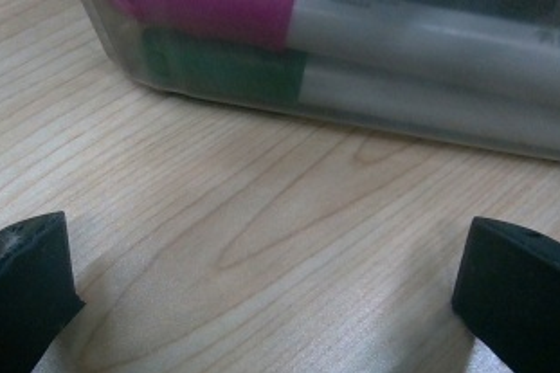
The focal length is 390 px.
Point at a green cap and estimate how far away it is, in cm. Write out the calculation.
Location: (220, 69)
Edge pixels: (144, 56), (299, 82)
Apparent size = sqrt((299 - 144)^2 + (82 - 56)^2) = 157 px
Actual size: about 4.2 cm
Distance = focal length * actual size / apparent size = 390 * 4.2 / 157 = 10.4 cm
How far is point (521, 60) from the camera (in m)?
0.086
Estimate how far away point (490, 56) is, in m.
0.086
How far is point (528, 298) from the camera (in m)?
0.070
